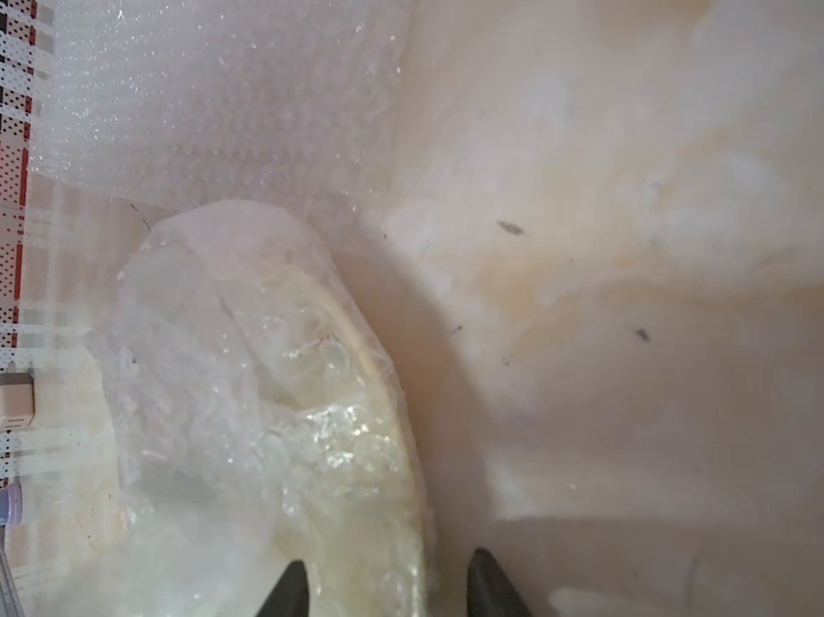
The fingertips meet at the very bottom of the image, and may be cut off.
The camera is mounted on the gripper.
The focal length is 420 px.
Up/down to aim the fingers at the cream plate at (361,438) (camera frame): up
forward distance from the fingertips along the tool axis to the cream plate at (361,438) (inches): 1
